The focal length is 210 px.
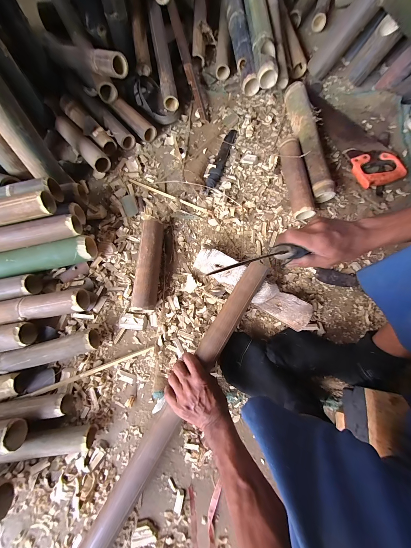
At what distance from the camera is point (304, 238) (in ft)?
1.065

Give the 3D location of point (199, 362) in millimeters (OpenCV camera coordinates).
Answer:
(-13, 181, 423)

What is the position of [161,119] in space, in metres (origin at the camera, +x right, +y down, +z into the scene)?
(-0.147, -0.520, 0.699)

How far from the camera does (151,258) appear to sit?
52.0 cm

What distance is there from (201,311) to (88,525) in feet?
1.538

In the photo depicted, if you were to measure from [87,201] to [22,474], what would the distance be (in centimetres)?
65.3

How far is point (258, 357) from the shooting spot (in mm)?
458

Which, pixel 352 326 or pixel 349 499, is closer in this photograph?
pixel 349 499

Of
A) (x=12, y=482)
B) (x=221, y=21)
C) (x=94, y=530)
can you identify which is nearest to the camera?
(x=94, y=530)

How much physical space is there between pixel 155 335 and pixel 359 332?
50.6 cm

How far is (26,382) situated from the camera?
47.4 centimetres

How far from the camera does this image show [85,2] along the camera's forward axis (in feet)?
2.061

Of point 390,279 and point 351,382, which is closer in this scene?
point 390,279

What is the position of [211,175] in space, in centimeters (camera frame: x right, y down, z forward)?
(1.8, -29.5, 62.4)

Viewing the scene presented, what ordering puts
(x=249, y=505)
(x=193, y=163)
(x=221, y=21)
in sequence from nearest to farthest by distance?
(x=249, y=505) < (x=193, y=163) < (x=221, y=21)

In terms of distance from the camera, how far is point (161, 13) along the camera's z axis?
70.6cm

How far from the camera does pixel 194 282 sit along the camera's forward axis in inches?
21.55

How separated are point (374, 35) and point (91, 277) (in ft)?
3.699

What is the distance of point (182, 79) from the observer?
28.90 inches

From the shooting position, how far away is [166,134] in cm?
70.0

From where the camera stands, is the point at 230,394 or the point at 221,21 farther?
the point at 221,21

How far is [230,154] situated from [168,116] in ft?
0.847

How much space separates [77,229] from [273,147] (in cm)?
62.8
